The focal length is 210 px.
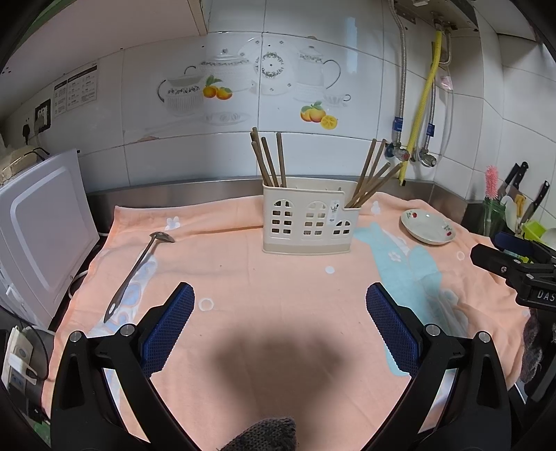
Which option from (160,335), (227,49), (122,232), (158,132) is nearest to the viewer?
(160,335)

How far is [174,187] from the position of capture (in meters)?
0.448

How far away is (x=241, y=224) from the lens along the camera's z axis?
1.618 ft

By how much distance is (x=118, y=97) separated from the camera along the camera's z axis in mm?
321

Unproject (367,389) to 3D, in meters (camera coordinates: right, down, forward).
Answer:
(0.110, 0.209, 0.193)

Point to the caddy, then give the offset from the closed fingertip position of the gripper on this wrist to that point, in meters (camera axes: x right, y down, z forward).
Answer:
[309, 222], offset (0.056, -0.038, 0.272)

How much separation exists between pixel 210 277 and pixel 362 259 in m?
0.309

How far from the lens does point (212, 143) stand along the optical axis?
0.445m

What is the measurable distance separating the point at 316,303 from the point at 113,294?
356 millimetres

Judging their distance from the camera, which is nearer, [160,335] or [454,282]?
[160,335]

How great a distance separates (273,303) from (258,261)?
0.109 metres

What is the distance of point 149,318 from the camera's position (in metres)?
0.069

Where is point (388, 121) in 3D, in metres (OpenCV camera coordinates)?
(0.310, -0.294, 0.506)

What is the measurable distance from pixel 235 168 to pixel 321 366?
44.1cm

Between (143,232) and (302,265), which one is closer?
(302,265)

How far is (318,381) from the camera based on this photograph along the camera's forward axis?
8.27 inches

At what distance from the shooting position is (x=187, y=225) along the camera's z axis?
1.540ft

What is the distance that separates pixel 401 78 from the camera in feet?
1.325

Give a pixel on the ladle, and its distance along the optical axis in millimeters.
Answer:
[130,274], 316 millimeters
